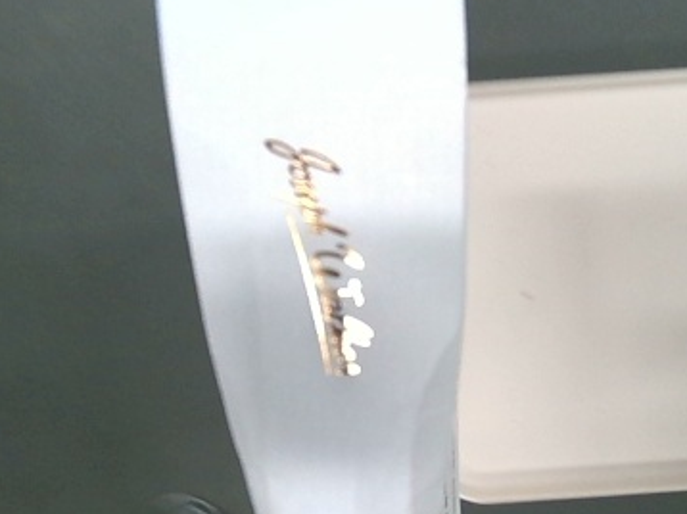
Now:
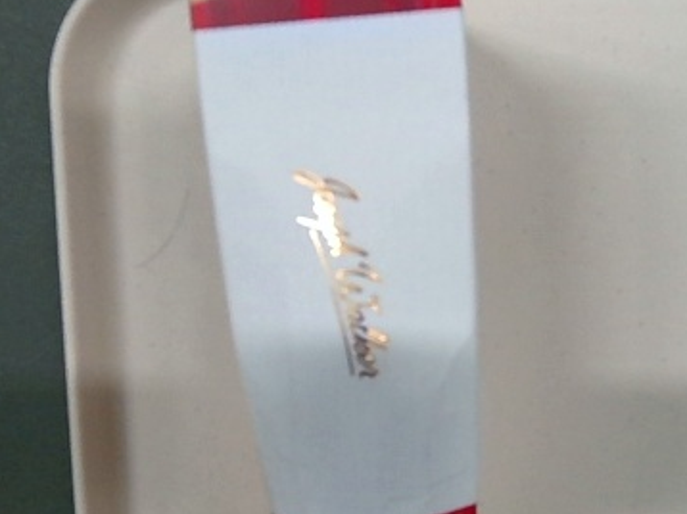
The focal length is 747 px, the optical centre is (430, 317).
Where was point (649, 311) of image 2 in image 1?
[671, 233]
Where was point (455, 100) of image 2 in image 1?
moved
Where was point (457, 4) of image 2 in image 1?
moved
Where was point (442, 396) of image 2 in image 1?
moved
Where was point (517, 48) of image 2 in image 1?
[611, 129]
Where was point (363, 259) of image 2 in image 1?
moved
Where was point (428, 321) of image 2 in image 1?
moved
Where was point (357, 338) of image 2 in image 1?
moved
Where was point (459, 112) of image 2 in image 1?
moved
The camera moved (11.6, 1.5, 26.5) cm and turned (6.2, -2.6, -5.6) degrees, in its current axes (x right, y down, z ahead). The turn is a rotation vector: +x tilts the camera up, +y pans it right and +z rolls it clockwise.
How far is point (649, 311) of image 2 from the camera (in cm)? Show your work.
Match in image 1: (671, 233)
Lens distortion: small
With the camera's turn undone = (671, 233) rotated by (-6.2, 2.6, 5.6) degrees = (711, 339)
Parallax in x = 711 - 649 = 62 px
Pixels from centre = 711 - 430 = 281 px
Depth = (focal length * move right - pixels from centre * move ahead) / parallax = (747 * 11.6 - 281 * 26.5) / 62 = (8665.2 - 7446.5) / 62 = 1218.7 / 62 = 19.7 cm
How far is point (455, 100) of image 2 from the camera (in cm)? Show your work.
Match in image 1: it moved, so can't triangulate
Depth ~ 10.4 cm
